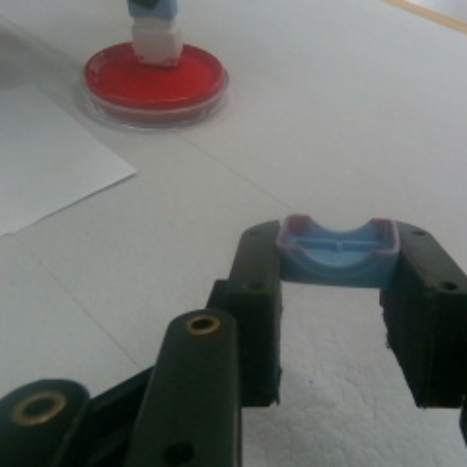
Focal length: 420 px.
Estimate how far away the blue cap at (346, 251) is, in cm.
8.1
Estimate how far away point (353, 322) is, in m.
0.154
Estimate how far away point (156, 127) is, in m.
0.222
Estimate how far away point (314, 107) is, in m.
0.258
